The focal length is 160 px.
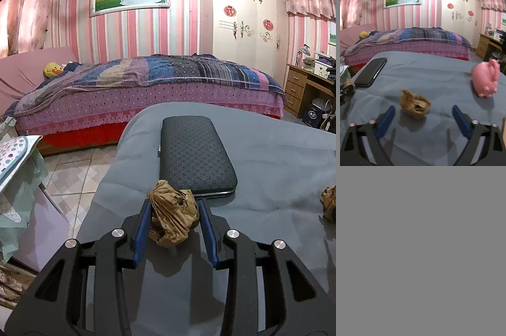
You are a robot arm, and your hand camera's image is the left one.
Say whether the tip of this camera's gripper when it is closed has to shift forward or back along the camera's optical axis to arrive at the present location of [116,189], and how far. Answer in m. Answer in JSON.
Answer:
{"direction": "forward", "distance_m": 0.042}

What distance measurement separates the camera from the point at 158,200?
0.112 meters

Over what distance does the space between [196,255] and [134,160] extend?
5.51 inches

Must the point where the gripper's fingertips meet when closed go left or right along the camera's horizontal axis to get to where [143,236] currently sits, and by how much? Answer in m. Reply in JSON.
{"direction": "left", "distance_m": 0.019}

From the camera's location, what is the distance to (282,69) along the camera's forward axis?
1.939 metres

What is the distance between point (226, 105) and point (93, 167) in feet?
3.157

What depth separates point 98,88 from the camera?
77.7cm

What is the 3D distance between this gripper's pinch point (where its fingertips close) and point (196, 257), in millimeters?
47

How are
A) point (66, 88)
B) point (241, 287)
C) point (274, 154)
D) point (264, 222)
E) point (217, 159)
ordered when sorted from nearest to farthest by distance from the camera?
point (241, 287)
point (264, 222)
point (217, 159)
point (274, 154)
point (66, 88)

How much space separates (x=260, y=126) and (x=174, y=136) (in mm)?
179

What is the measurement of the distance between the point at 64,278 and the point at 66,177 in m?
1.065

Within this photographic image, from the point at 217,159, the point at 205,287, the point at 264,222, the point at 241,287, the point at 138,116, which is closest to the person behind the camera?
the point at 241,287

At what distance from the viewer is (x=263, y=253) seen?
2.34 inches

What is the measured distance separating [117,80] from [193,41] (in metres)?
2.293

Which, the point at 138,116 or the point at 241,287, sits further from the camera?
the point at 138,116

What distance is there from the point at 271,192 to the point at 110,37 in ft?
9.874

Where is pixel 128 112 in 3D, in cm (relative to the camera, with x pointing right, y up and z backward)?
(-24.1, 33.5, -90.2)

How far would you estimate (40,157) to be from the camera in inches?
16.72

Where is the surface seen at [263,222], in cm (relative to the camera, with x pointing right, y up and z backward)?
(9.3, -5.5, -13.1)

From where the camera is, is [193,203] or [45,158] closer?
[193,203]

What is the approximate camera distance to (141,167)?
197mm

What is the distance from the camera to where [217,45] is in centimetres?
172.7

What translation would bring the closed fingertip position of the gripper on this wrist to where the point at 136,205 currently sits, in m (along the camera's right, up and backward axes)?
(-0.037, -0.005, -0.026)

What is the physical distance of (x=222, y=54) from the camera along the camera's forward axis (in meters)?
1.823

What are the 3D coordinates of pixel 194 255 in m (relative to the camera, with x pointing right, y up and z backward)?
(0.021, -0.072, -0.116)

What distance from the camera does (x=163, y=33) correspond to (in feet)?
6.475
